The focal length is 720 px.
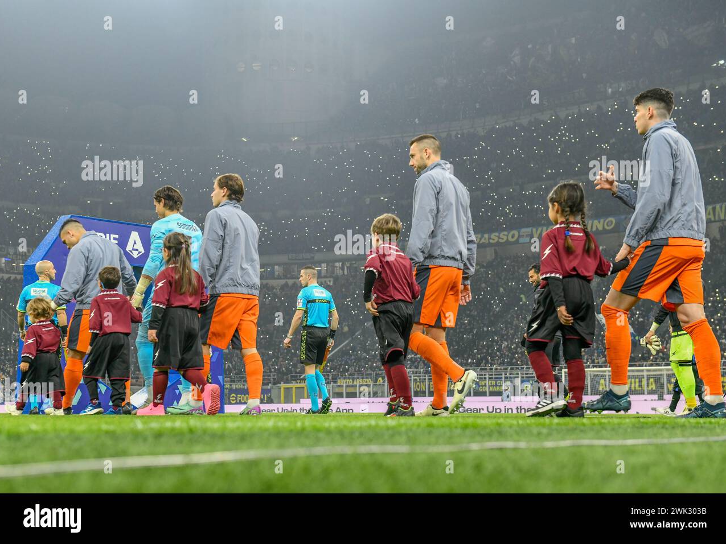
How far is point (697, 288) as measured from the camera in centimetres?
479

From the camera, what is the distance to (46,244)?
9574 millimetres

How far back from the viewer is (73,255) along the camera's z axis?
7692mm

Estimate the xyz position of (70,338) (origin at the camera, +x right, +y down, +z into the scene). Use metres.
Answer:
(-3.03, 0.69, 7.47)

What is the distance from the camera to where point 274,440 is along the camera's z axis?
102 inches

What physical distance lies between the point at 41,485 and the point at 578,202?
4.31 m

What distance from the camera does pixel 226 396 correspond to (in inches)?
776

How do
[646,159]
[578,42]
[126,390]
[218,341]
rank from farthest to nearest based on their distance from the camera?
1. [578,42]
2. [126,390]
3. [218,341]
4. [646,159]

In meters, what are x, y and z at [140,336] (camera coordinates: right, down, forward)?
(-2.28, 0.66, 7.37)

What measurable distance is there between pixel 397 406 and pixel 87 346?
365 cm

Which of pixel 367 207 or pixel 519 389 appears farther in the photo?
pixel 367 207

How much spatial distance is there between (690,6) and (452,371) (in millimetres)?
26884

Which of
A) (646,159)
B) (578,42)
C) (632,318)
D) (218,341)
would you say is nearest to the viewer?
(646,159)

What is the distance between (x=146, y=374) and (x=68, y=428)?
3878 mm

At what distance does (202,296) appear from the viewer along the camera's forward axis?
20.3ft

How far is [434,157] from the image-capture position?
20.5 ft

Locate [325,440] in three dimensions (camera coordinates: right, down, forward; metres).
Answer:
(-0.14, 0.62, 2.65)

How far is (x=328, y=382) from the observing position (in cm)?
1877

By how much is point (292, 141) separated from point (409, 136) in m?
7.46

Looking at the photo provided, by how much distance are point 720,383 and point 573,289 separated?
113cm

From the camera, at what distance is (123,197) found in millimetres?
34657

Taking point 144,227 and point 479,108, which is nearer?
point 144,227

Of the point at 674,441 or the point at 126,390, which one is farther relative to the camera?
the point at 126,390
